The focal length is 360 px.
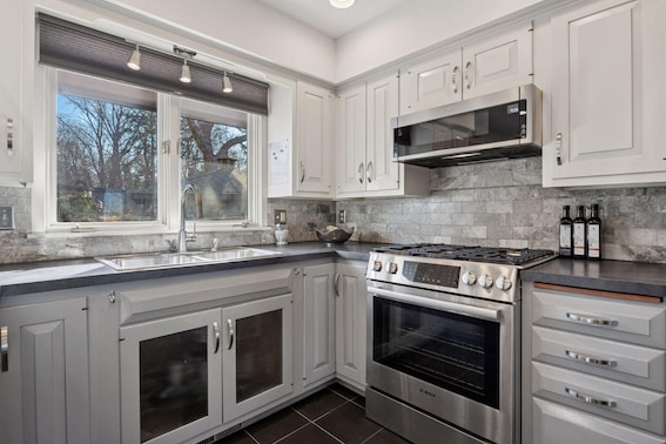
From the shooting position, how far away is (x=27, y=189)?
1.84m

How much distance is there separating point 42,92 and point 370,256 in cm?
205

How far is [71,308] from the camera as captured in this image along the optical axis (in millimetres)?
1445

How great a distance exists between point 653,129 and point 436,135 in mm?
991

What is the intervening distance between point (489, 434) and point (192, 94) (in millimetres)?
2600

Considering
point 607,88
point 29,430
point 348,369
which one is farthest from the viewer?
point 348,369

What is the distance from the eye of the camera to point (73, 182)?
207 cm

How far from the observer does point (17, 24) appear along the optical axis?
5.06ft

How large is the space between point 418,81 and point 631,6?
1105 mm

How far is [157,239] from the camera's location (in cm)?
229

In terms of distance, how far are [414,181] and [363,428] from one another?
5.25 feet

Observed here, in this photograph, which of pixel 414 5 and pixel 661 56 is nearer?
pixel 661 56

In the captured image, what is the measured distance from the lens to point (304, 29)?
8.80ft

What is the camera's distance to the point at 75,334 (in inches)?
57.4

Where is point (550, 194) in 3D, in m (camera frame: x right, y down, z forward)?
(1.27, -0.16, 2.12)

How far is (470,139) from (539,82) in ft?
1.44

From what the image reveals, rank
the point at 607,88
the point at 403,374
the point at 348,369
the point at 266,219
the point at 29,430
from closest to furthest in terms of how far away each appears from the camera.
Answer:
the point at 29,430 < the point at 607,88 < the point at 403,374 < the point at 348,369 < the point at 266,219

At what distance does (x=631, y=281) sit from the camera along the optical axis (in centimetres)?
138

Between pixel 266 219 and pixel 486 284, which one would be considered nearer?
pixel 486 284

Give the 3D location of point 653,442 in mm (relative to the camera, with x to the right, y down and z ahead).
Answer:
(1169, 802, 1352)

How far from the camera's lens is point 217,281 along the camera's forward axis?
6.15 feet

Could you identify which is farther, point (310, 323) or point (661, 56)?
point (310, 323)

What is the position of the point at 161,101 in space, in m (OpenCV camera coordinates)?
(-1.16, -0.82, 2.39)
